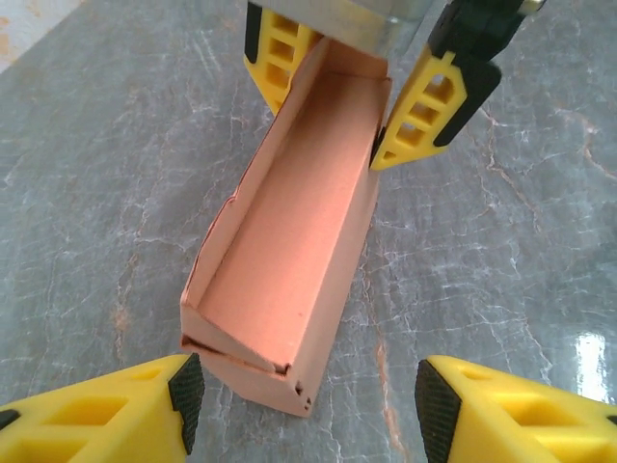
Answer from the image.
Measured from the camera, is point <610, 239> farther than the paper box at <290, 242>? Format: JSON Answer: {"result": true}
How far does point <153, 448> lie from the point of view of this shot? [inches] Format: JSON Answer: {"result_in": 2.7}
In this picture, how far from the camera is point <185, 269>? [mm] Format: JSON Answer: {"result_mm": 263}
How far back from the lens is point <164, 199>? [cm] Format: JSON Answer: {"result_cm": 30.3}
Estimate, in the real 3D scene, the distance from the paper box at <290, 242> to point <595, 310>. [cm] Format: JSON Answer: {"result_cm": 18.4}
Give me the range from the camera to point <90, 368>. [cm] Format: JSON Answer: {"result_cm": 23.2}
